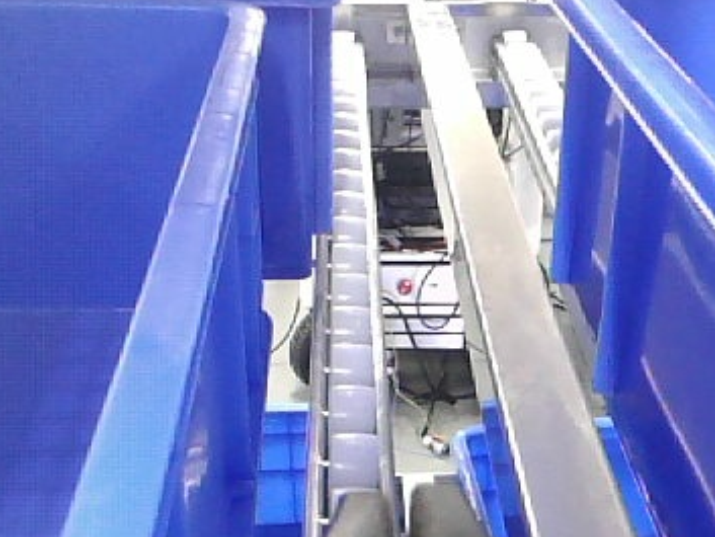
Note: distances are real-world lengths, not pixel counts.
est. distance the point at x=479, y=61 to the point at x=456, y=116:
33.5 cm
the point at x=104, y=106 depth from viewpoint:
46.3 cm
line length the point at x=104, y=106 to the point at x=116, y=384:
28.3 cm
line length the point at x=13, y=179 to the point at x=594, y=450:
30.1 cm
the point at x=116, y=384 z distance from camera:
20.5 cm
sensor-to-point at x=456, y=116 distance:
69.7 cm
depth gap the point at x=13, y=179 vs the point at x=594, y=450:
15.1 cm
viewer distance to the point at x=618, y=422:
44.3 cm
